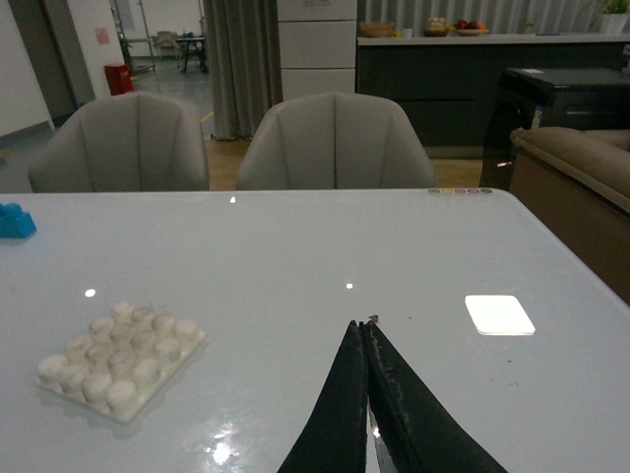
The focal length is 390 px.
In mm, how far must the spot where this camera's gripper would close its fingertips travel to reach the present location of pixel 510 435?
350

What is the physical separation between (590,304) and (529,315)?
0.318 ft

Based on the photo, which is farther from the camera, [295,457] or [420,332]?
[420,332]

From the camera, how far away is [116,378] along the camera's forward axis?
0.388m

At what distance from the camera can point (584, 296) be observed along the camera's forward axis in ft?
1.777

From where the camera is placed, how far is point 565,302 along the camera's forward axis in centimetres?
53.1

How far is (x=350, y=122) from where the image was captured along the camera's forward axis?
969mm

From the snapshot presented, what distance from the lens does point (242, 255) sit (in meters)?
0.644

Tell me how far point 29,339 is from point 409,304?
48.0 cm

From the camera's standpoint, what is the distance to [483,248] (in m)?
0.657

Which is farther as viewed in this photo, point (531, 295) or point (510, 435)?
point (531, 295)

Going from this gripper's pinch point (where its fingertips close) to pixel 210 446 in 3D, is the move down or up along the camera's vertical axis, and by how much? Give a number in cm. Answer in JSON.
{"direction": "down", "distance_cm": 16.3}

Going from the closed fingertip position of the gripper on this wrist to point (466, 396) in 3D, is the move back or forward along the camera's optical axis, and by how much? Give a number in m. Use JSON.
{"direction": "forward", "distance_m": 0.298}

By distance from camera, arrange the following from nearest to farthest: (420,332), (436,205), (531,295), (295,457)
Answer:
(295,457) → (420,332) → (531,295) → (436,205)

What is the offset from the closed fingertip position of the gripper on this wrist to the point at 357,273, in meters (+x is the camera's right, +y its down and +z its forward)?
(0.056, 0.026, 0.496)

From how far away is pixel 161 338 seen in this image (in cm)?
43.6

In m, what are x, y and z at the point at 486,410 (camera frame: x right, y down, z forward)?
(0.169, 0.167, 0.384)

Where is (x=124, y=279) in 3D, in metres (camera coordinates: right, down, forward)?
(-0.286, 0.057, 0.585)

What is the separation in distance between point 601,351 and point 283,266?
1.397ft

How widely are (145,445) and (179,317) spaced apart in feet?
0.581

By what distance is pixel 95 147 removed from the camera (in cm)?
97.7

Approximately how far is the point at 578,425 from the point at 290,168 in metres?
0.770

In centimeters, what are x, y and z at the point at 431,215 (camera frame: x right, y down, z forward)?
(22.8, -5.1, 76.9)

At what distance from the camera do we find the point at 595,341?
465mm

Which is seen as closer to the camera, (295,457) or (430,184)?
(295,457)

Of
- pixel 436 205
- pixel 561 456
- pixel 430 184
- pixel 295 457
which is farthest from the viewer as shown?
pixel 430 184

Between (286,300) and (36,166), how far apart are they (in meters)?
0.844
